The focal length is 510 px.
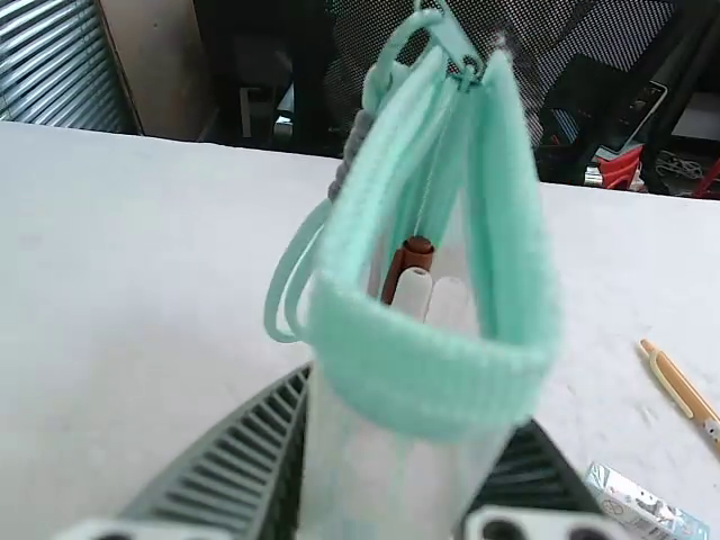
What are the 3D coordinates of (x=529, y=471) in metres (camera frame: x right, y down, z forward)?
(0.042, 0.049, 0.121)

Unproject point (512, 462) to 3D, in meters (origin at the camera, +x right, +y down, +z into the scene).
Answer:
(0.039, 0.048, 0.124)

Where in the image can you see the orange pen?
(675,389)

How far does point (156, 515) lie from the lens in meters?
0.107

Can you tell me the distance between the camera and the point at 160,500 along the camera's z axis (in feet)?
0.365

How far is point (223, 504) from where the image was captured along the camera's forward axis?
4.43 inches

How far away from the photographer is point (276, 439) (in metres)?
0.131

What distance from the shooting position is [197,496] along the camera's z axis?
11.4 centimetres

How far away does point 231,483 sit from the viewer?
0.119 metres

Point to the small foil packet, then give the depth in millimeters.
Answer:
(636, 509), 255 millimeters

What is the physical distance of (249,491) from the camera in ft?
0.383

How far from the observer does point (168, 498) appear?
112mm

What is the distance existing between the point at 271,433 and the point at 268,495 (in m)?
0.020
